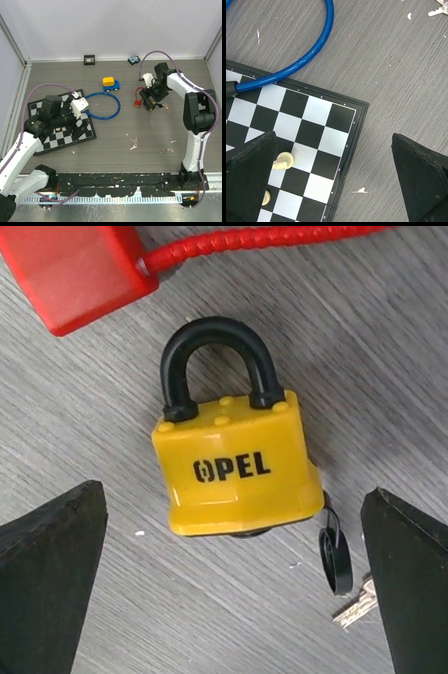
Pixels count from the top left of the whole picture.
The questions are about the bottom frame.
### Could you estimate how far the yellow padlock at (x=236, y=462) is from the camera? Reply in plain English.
The z-distance from the camera to the yellow padlock at (x=236, y=462) is 14.0 centimeters.

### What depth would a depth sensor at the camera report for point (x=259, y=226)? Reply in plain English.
Relative to the camera, point (x=259, y=226) sits at a depth of 13.0 centimeters.

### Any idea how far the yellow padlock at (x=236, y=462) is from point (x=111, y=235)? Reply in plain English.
distance from the yellow padlock at (x=236, y=462) to point (x=111, y=235) is roughly 6.8 centimeters

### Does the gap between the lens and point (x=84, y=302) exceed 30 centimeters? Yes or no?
no

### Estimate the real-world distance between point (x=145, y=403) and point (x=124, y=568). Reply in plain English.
distance from point (x=145, y=403) to point (x=124, y=568) is roughly 8.2 centimeters

